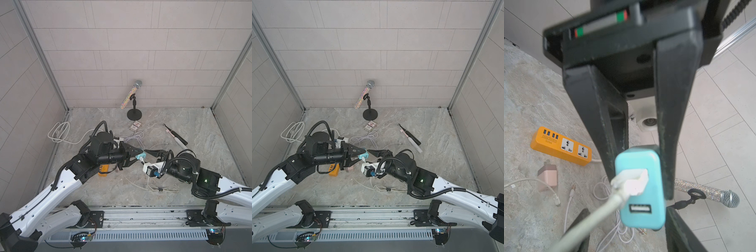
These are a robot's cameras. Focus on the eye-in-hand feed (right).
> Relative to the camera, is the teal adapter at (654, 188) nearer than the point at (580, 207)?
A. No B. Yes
B.
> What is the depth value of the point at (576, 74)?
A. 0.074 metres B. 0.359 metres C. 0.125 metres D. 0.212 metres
A.
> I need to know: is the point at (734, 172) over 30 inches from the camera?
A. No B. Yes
A.
